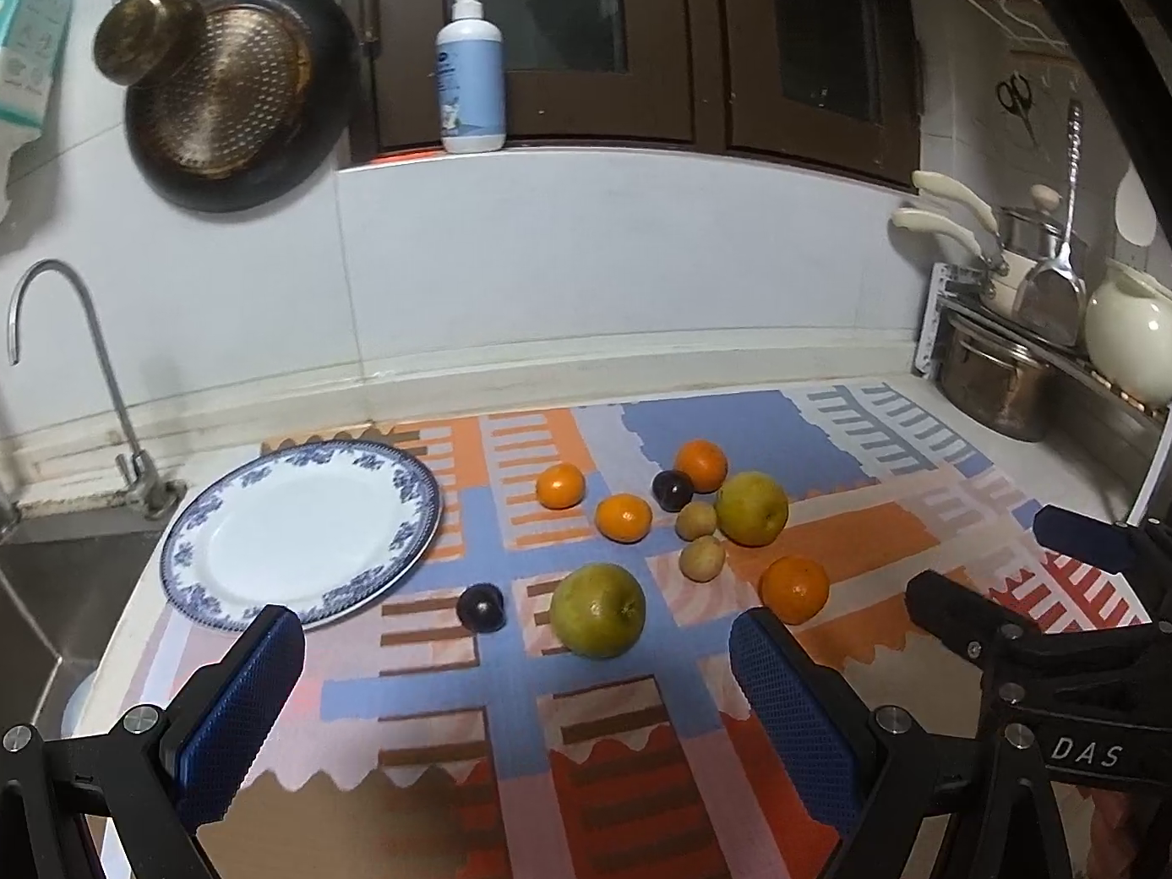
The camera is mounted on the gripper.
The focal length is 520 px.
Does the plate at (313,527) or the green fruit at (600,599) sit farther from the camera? the plate
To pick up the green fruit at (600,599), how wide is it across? roughly 4.8 cm
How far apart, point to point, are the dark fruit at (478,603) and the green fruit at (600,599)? roughly 6.8 cm
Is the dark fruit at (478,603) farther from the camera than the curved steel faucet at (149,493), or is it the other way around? the curved steel faucet
